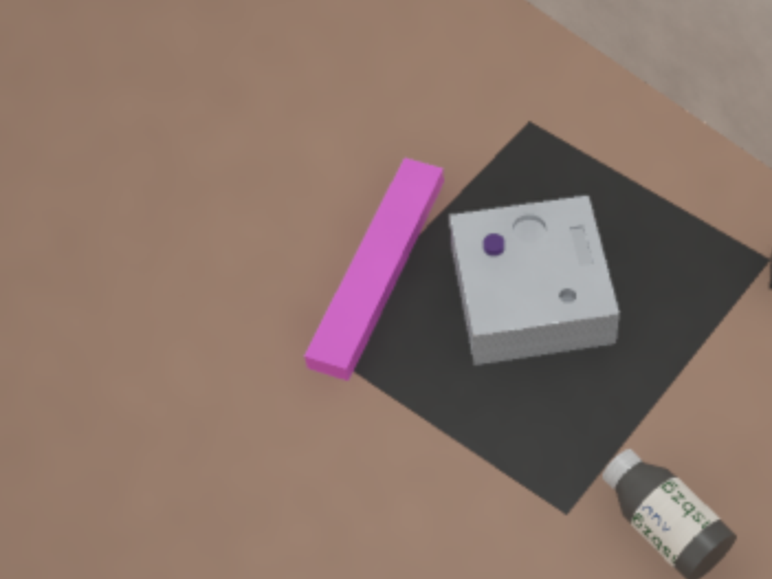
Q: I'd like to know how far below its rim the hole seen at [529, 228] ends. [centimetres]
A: 0.7
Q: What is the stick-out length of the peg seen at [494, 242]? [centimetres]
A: 0.7
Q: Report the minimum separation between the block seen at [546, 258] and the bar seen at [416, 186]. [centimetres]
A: 3.0
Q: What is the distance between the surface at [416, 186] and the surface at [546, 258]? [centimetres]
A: 14.2
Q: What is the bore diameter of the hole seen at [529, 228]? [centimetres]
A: 2.7
